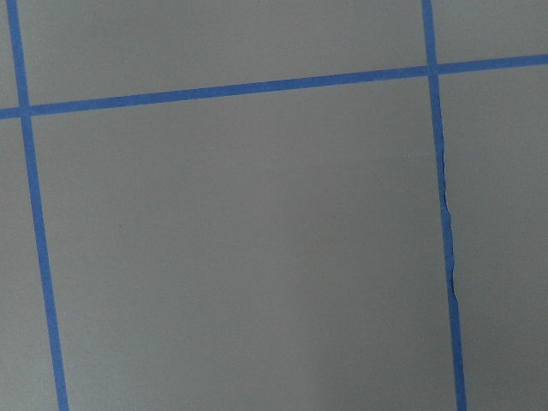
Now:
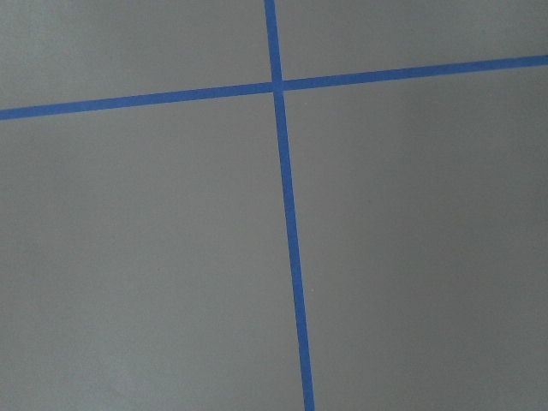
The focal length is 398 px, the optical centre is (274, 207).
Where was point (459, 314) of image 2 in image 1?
[214, 340]
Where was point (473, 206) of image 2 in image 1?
[226, 232]
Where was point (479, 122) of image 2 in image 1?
[230, 148]
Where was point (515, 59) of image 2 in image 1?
[266, 84]
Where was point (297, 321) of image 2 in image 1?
[52, 347]
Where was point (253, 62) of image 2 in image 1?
[0, 88]
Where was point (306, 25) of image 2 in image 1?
[53, 49]
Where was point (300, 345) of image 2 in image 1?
[55, 371]
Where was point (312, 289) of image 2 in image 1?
[65, 316]
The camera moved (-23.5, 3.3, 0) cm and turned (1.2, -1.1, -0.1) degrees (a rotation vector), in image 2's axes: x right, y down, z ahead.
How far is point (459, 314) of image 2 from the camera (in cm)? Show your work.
In image 1: (214, 340)
Lens distortion: small
With the camera's turn undone = (214, 340) rotated by (-1.2, 1.1, 0.1) degrees = (221, 349)
Parallax in x = 221 - 459 = -238 px
Pixels from centre = 221 - 274 = -53 px
Depth = (focal length × move right - pixels from centre × move ahead) / parallax = (398 × (-23.5) - (-53) × 0) / (-238) = (-9353 - 0) / (-238) = -9353 / (-238) = 39.3 cm
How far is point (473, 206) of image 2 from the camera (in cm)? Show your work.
In image 1: (226, 232)
Lens distortion: small
With the camera's turn undone = (226, 232) rotated by (-1.2, 1.1, 0.1) degrees = (234, 240)
Parallax in x = 234 - 473 = -239 px
Pixels from centre = 234 - 274 = -40 px
Depth = (focal length × move right - pixels from centre × move ahead) / parallax = (398 × (-23.5) - (-40) × 0) / (-239) = (-9353 - 0) / (-239) = -9353 / (-239) = 39.1 cm
